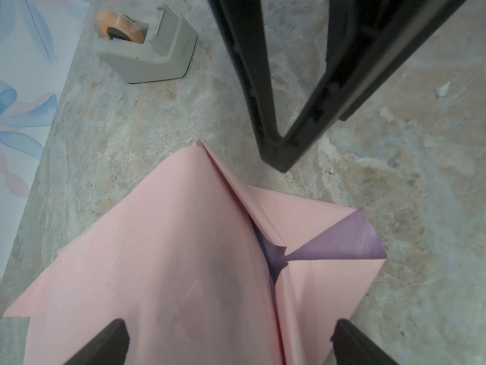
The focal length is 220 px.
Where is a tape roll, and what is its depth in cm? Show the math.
Pixel: (113, 25)
Opposite edges: (94, 21), (139, 29)
Size in pixels = √((139 - 94)² + (29 - 21)²) = 46 px
Real size ≈ 5.0 cm
Distance from the camera = focal length × real size / size in pixels = 220 × 5.0 / 46 = 23.9 cm
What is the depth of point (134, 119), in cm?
27.7
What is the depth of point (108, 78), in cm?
32.4
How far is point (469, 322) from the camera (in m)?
0.111
